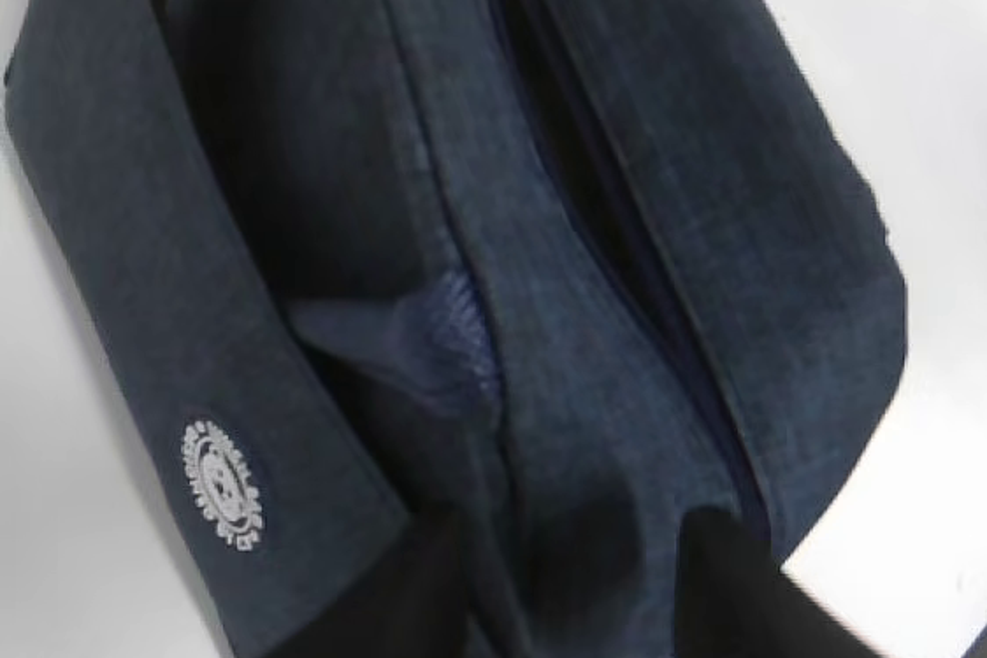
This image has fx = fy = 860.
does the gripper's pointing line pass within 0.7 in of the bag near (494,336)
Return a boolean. false
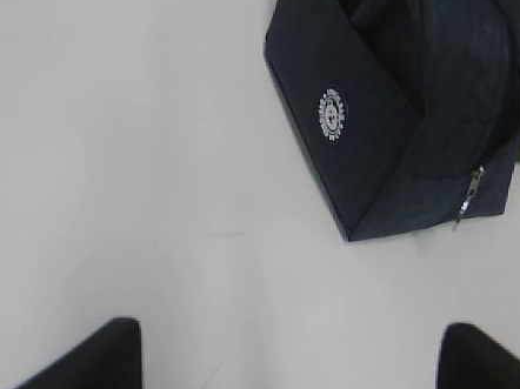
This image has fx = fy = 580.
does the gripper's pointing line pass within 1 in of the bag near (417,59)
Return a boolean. false
